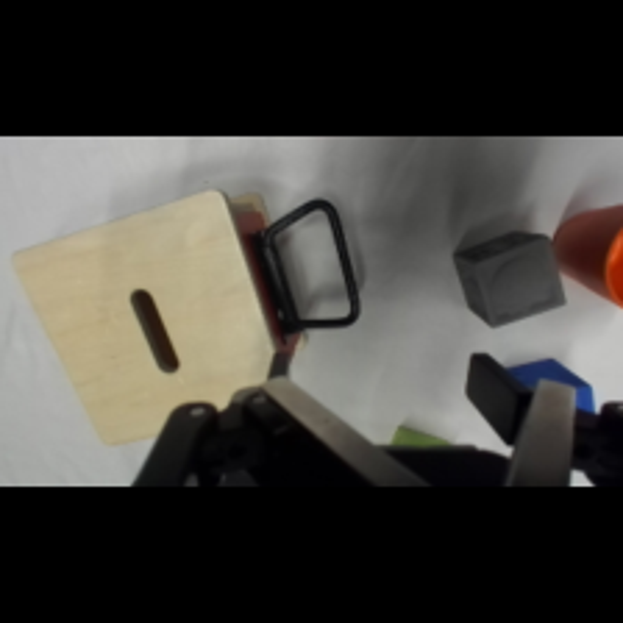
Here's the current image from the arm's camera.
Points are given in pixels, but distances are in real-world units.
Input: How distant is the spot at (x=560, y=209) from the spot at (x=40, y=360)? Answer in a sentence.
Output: The spot at (x=560, y=209) lies at a distance from the spot at (x=40, y=360) of about 21 inches.
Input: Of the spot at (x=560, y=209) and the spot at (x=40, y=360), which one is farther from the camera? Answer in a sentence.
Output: Of the spot at (x=40, y=360) and the spot at (x=560, y=209), the one with the larger depth is the spot at (x=40, y=360).
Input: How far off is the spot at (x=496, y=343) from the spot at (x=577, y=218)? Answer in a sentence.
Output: In the real scene, the spot at (x=577, y=218) and the spot at (x=496, y=343) are separated by 5 inches, point to point.
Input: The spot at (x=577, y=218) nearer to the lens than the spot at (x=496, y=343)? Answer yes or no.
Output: yes
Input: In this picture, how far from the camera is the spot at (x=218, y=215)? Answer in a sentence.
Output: Relative to the camera, the spot at (x=218, y=215) sits at a depth of 8 inches.
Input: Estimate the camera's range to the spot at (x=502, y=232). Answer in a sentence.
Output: The distance between the lens and the spot at (x=502, y=232) is 12 inches.
